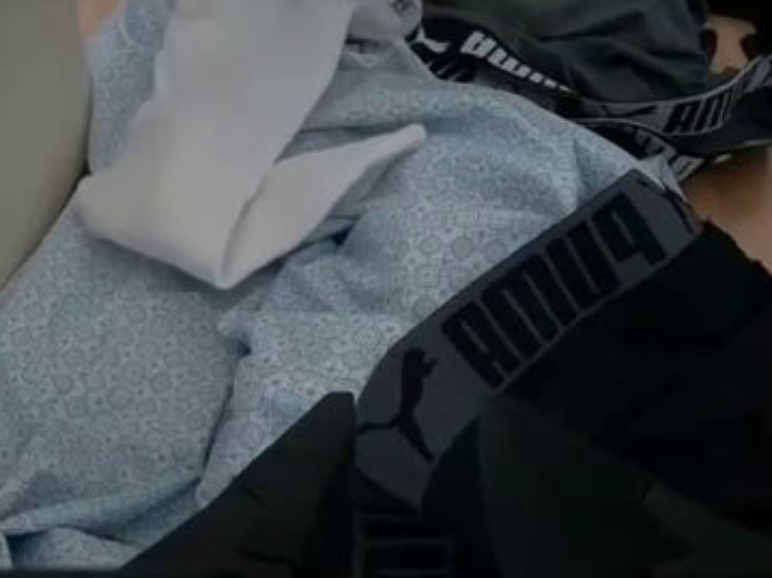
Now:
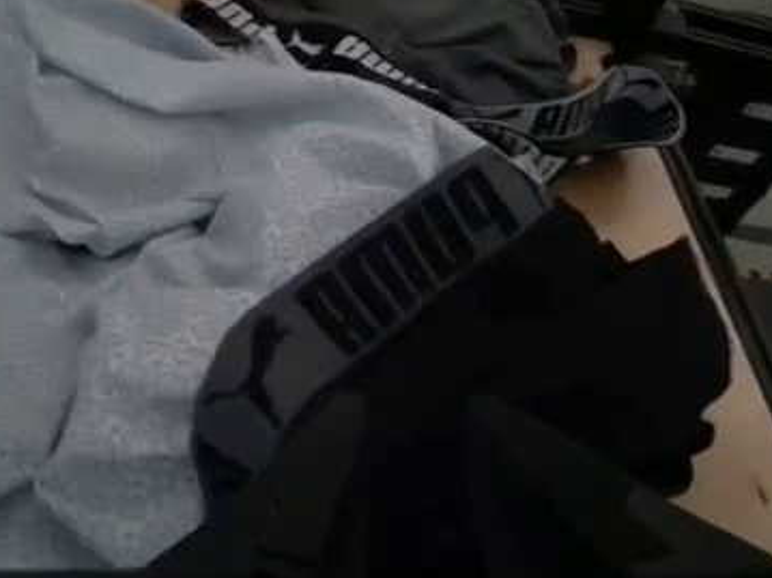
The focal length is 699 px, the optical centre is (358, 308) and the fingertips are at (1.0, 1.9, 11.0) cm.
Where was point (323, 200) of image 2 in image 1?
[464, 226]
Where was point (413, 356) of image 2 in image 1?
[556, 389]
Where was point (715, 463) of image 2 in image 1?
out of view
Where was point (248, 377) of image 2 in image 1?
[399, 411]
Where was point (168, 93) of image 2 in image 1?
[304, 108]
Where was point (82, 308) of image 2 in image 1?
[233, 327]
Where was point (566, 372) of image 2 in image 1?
[713, 409]
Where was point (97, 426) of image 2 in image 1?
[257, 448]
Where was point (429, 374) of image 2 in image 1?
[572, 408]
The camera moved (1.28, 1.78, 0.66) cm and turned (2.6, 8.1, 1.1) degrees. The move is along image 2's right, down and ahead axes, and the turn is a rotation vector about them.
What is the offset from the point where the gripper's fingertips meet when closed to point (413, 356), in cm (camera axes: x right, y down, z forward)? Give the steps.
Same point in image 1: (556, 389)
Lens distortion: small
Corrected for the turn = (556, 389) rotated by (-2.6, -8.1, -1.1) degrees = (455, 416)
Disparity in y = 416 - 356 = 60 px
Pixels from centre = 416 - 308 = 108 px
Depth = (focal length * move down - pixels from centre * move ahead) / disparity = (699 * 1.78 - 108 * 0.66) / 60 = (1244.22 - 71.28) / 60 = 1172.94 / 60 = 19.5 cm
Right of the camera = (x - centre x) * depth / focal length = (413 - 358) * 19.5 / 699 = 1.5 cm
Down from the camera = (y - centre y) * depth / focal length = (356 - 308) * 19.5 / 699 = 1.3 cm
Offset = (right, down, depth) - fingertips = (1.5, 1.3, 19.5) - (1.0, 1.9, 11.0) = (0.5, -0.6, 8.5) cm
Between the fingers? no
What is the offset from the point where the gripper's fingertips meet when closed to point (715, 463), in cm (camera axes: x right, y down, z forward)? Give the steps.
Same point in image 1: out of view, so can't triangulate
Estimated depth ≈ 31.2 cm
Right of the camera ≈ 16.1 cm
Down from the camera ≈ 7.0 cm
Offset = (right, down, depth) - fingertips = (16.1, 7.0, 31.2) - (1.0, 1.9, 11.0) = (15.1, 5.1, 20.2) cm
Between the fingers? no
